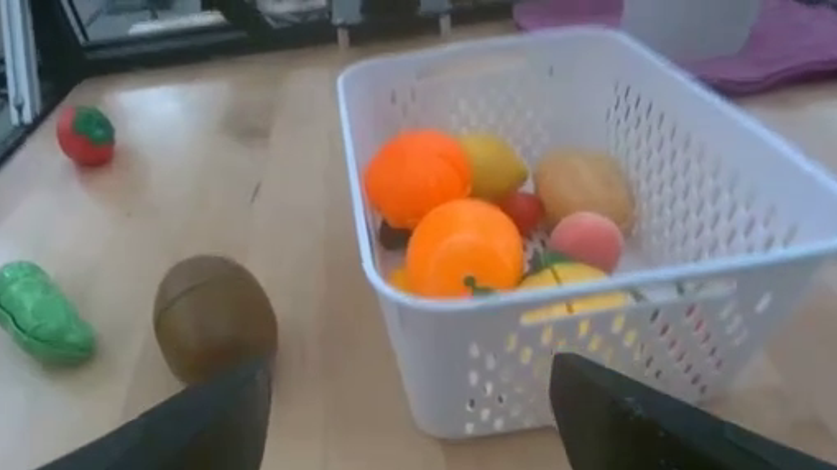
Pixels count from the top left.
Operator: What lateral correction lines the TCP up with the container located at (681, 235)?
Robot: right 5.5 inches
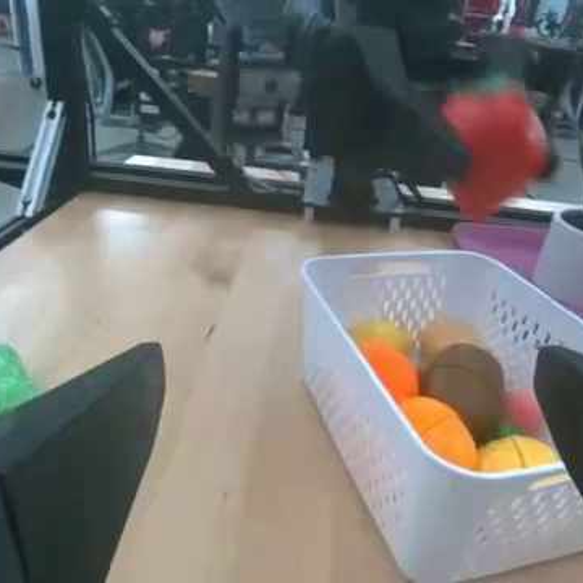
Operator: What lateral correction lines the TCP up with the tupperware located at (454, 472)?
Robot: right 2.1 inches
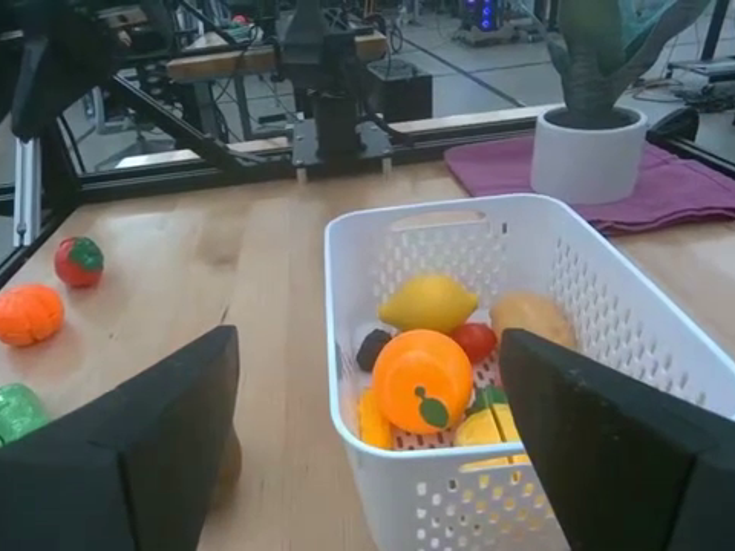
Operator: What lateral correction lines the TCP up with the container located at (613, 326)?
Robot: right 5.4 inches
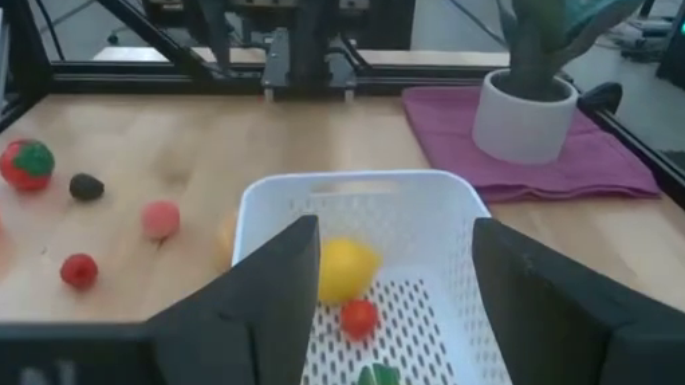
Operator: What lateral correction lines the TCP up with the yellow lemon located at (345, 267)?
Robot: left 0.6 inches
